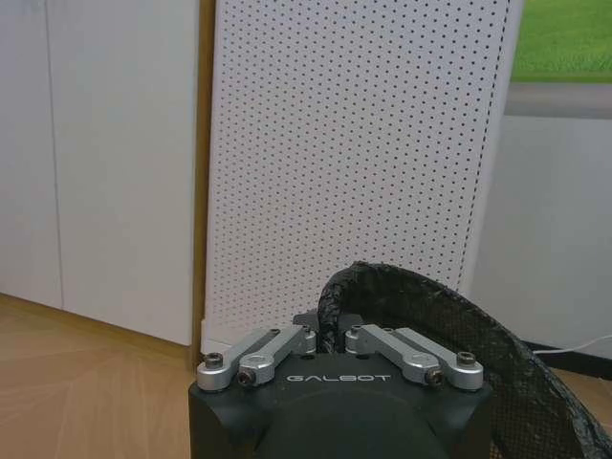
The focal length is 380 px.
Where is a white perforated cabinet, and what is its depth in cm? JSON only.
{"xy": [354, 163], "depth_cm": 69.7}
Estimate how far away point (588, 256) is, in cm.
101.6
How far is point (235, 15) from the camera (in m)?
0.72
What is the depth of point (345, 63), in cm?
67.1
